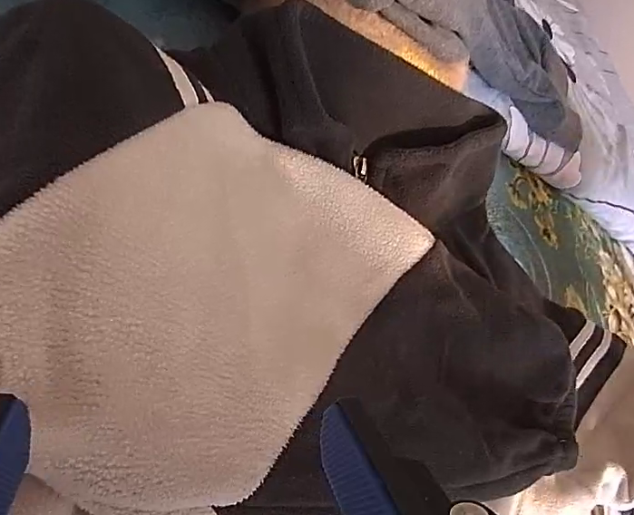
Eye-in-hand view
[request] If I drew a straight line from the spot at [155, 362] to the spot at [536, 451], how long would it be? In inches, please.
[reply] roughly 8.1 inches
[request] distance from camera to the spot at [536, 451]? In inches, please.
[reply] 10.3 inches.
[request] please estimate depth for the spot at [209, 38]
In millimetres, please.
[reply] Looks like 302 millimetres.
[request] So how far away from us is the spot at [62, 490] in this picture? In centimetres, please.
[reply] 13.3 centimetres or so.
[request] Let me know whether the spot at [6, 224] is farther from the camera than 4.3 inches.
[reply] Yes.
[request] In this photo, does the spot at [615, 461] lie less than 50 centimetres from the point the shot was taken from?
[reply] Yes.
